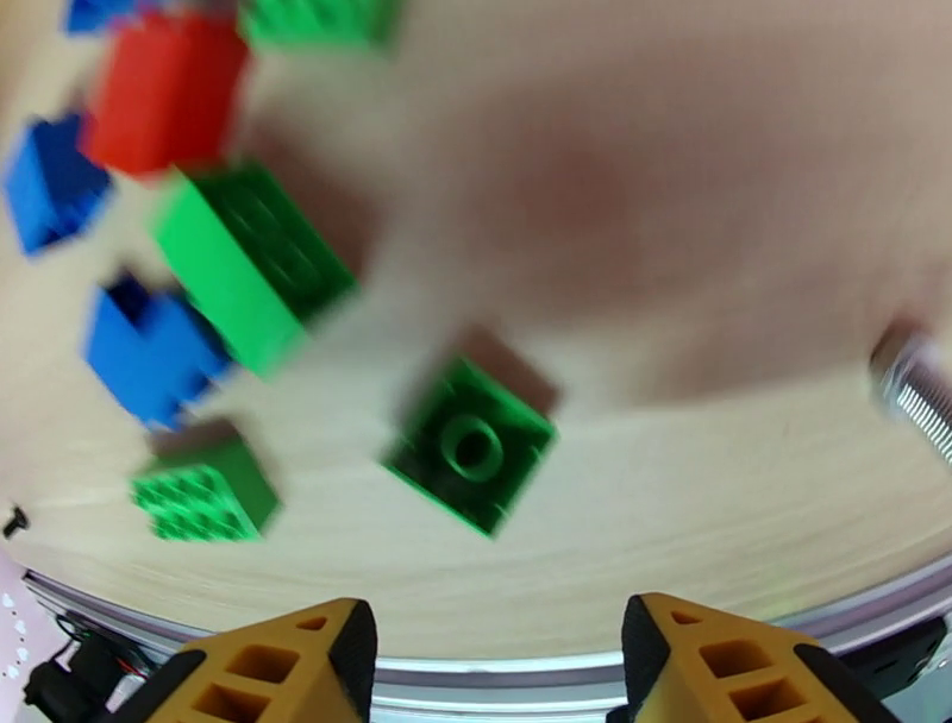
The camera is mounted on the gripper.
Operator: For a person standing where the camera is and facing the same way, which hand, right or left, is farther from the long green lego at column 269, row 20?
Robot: Right.
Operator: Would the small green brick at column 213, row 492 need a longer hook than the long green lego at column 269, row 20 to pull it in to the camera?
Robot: Yes.
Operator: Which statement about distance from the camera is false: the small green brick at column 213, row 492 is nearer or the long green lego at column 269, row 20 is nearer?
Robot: The small green brick is nearer.
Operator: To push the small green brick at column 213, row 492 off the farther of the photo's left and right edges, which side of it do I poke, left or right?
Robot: Left.
